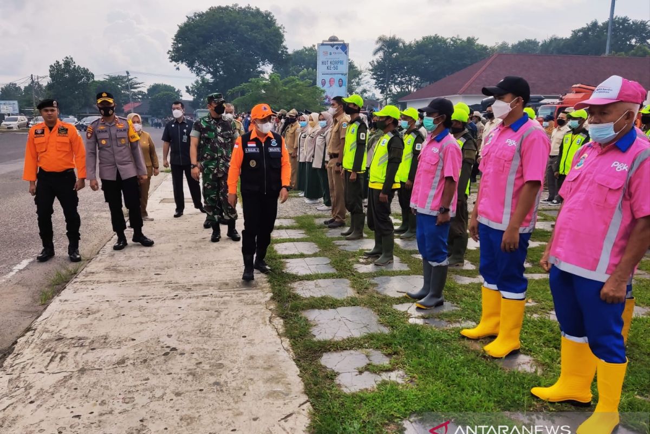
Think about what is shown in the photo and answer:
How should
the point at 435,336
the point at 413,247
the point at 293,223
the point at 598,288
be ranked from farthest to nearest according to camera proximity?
the point at 293,223, the point at 413,247, the point at 435,336, the point at 598,288

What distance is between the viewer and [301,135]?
34.0ft

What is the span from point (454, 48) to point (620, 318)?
55041mm

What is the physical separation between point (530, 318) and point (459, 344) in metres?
0.92

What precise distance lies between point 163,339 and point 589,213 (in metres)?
2.94

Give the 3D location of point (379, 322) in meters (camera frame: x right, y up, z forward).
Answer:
(0.45, -0.87, 3.87)

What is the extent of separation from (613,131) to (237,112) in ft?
107

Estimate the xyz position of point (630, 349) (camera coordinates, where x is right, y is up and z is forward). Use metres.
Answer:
(2.18, -0.94, 3.36)

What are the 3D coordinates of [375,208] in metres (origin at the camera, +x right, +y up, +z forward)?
(0.58, 0.10, 5.41)

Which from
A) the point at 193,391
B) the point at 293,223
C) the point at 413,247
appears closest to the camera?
the point at 193,391

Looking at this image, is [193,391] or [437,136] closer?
[193,391]

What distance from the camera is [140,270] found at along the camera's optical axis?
5.21 m

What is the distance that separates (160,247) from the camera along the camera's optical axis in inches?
242

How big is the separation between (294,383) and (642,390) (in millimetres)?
2101

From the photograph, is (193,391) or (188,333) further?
(188,333)

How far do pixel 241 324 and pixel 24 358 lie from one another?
4.99 ft

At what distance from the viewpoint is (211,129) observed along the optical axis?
21.4 ft

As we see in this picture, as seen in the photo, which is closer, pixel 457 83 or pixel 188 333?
pixel 188 333

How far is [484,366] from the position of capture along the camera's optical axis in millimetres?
3109

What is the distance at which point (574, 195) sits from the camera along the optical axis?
96.9 inches

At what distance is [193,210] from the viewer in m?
8.60

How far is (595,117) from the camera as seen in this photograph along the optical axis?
2371 mm

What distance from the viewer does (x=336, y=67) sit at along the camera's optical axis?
81.6ft
